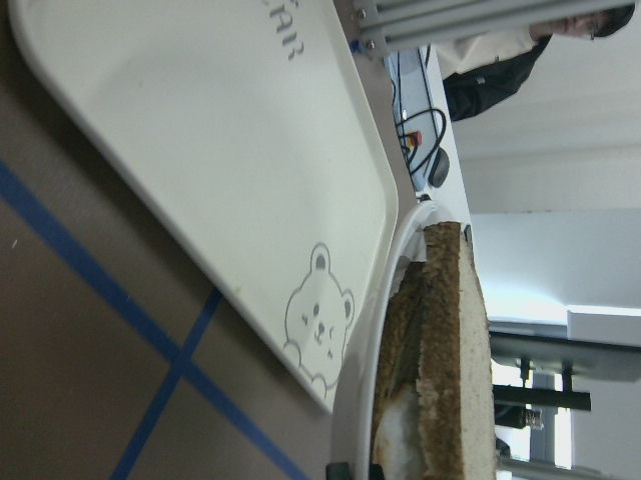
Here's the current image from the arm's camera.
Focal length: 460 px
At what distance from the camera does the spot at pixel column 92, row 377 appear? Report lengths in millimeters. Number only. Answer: 204
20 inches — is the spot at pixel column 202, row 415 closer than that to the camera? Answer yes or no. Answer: yes
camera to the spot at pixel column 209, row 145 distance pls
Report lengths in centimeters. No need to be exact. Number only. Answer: 26
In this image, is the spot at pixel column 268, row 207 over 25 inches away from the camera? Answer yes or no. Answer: no
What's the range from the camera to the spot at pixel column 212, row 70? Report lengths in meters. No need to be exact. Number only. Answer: 0.27
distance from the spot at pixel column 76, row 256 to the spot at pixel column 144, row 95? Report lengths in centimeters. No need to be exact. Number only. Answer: 8
